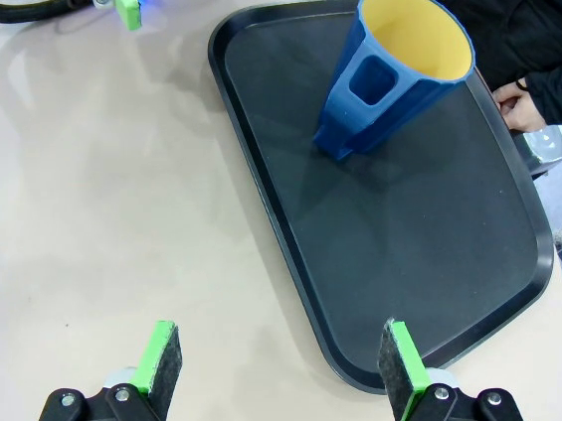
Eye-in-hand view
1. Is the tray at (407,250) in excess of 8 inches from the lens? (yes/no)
Yes
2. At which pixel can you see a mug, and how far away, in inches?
(399,71), 6.6 inches
